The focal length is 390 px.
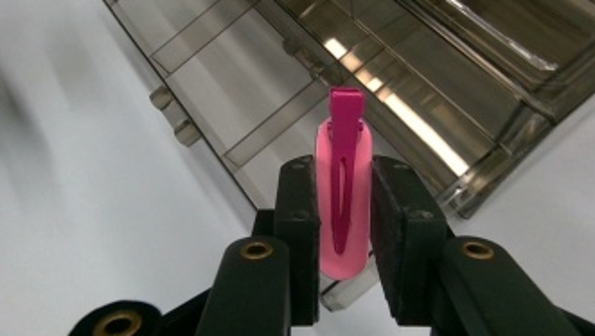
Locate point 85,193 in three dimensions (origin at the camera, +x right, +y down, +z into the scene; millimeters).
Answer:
(-124, 15, 233)

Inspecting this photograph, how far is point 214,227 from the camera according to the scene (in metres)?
0.210

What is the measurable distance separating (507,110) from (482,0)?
0.499 ft

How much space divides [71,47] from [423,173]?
253mm

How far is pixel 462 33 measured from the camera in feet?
0.352

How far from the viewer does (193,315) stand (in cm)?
6.8

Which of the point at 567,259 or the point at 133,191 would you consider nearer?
the point at 567,259

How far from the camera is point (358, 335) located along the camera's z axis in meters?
0.176

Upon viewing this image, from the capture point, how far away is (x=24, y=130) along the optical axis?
10.23 inches

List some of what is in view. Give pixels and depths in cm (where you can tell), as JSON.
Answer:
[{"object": "smoky transparent plastic drawer box", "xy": [434, 53]}, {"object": "small pink plastic hair clip", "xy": [344, 189], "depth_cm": 10.1}]

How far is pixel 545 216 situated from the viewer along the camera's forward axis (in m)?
0.178

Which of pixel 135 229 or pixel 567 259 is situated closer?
pixel 567 259

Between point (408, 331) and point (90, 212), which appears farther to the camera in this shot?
point (90, 212)

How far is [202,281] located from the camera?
201mm

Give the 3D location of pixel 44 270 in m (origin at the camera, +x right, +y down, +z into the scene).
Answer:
(-0.140, 0.057, 0.220)

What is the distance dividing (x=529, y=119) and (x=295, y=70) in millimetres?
155

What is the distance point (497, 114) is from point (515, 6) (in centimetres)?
14.6

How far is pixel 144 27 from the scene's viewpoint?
0.890ft
